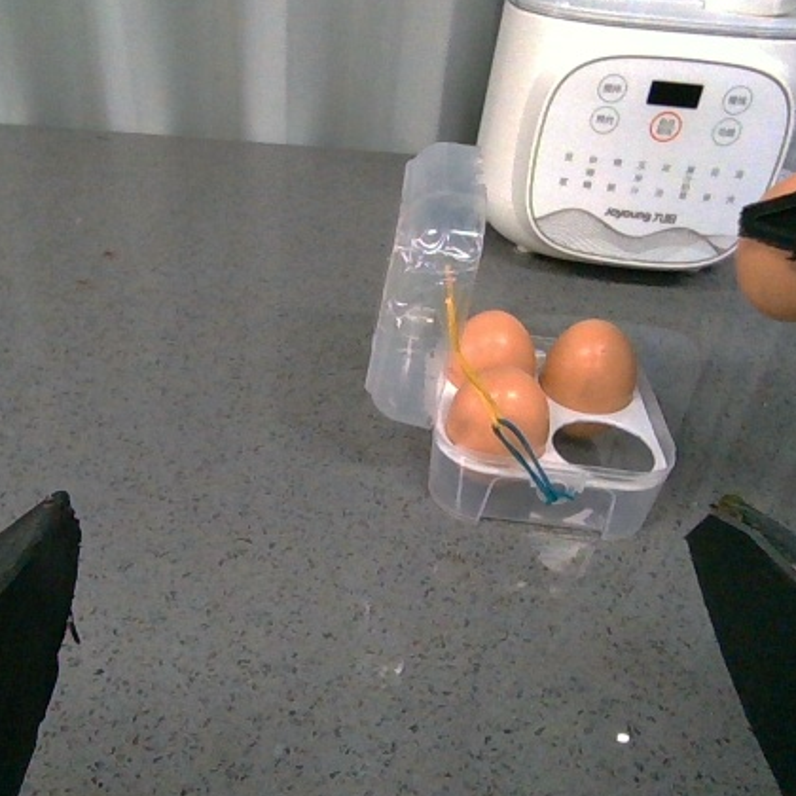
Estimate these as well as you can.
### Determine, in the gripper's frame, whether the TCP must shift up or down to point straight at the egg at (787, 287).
down

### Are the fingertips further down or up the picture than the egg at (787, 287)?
down

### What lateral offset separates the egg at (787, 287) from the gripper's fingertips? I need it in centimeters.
right by 13.0 cm

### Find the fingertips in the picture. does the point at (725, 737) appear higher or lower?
lower

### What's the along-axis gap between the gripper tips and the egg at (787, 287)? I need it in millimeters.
125 mm

